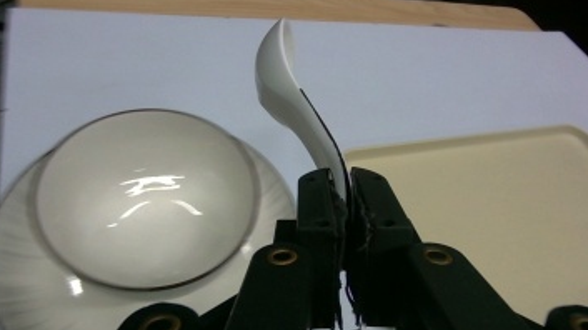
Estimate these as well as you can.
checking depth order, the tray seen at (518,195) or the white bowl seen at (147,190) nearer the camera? white bowl
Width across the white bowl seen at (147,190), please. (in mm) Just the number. 113
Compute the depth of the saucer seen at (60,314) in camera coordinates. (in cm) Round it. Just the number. 20
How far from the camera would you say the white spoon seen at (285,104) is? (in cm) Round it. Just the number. 12
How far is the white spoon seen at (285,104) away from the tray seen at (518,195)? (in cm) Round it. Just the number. 34
